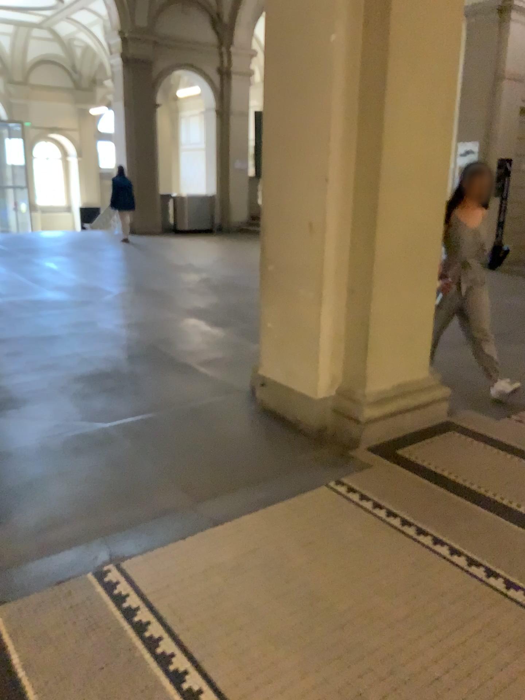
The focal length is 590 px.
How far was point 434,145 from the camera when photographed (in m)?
3.08

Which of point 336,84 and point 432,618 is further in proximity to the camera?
point 336,84

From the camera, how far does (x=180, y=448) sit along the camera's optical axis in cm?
314

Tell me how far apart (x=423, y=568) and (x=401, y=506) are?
0.44 metres

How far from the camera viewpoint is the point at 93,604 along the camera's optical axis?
1941mm

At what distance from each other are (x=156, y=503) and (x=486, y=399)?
2354 mm

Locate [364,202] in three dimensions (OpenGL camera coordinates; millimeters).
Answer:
(521, 758, -3057)

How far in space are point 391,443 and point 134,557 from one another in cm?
159

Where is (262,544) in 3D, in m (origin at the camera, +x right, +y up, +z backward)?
(0.00, -0.77, -2.30)

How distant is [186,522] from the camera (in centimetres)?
244

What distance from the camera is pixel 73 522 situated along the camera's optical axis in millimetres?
2434

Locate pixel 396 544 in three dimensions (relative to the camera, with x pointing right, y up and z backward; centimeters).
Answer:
(52, -77, -231)

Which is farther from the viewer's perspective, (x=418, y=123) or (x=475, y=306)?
(x=475, y=306)

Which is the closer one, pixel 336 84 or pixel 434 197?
pixel 336 84

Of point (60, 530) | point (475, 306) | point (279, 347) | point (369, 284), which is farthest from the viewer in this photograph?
point (475, 306)

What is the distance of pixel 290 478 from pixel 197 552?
73 cm

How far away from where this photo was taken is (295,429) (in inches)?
135

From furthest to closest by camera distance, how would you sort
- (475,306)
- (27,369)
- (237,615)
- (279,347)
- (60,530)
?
(27,369), (475,306), (279,347), (60,530), (237,615)

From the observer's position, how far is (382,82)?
290 cm

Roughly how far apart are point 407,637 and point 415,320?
1.87 meters

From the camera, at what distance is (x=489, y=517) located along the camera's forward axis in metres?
2.51

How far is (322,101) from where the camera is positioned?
115 inches

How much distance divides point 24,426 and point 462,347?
3.34 m
